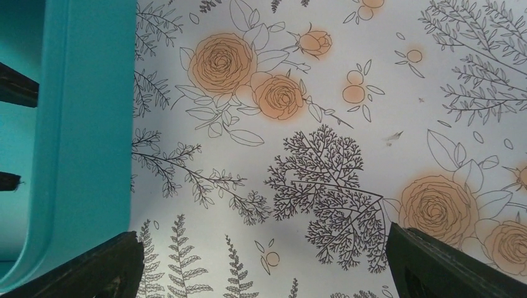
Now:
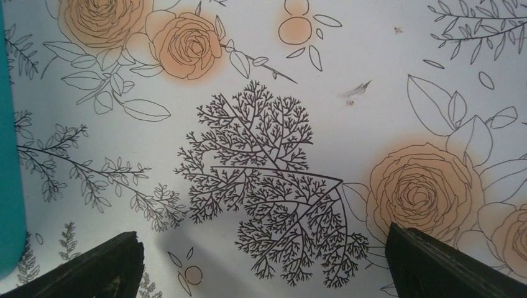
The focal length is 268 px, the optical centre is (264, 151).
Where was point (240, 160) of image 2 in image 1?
[312, 177]
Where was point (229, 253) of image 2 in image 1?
[300, 244]
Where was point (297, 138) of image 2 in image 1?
[352, 165]
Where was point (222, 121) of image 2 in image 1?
[301, 150]
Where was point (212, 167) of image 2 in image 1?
[292, 181]
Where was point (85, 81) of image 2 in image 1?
[203, 114]
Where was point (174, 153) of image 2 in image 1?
[265, 169]
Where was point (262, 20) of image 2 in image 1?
[331, 85]
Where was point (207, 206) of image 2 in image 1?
[286, 208]
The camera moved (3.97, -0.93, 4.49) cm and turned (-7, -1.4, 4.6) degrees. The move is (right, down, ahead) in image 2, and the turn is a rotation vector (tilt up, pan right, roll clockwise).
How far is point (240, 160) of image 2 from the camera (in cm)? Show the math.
Same point in image 1: (312, 177)
Lens distortion: small
Without the rotation = (312, 177) rotated by (7, 1.4, -4.6) degrees = (319, 140)
Shift in x = 319 − 240 = 79 px
Pixels from centre = 319 − 264 = 55 px
Depth = (focal length × move right − pixels from centre × move ahead) / shift = (268 × 3.97 − 55 × 4.49) / 79 = (1063.96 − 246.95) / 79 = 817.01 / 79 = 10.3 cm
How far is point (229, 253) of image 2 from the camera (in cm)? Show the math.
Same point in image 1: (300, 244)
Lens distortion: small
Without the rotation = (300, 244) rotated by (7, 1.4, -4.6) degrees = (311, 206)
Shift in x = 311 − 229 = 82 px
Pixels from centre = 311 − 264 = 47 px
Depth = (focal length × move right − pixels from centre × move ahead) / shift = (268 × 3.97 − 47 × 4.49) / 82 = (1063.96 − 211.03) / 82 = 852.93 / 82 = 10.4 cm
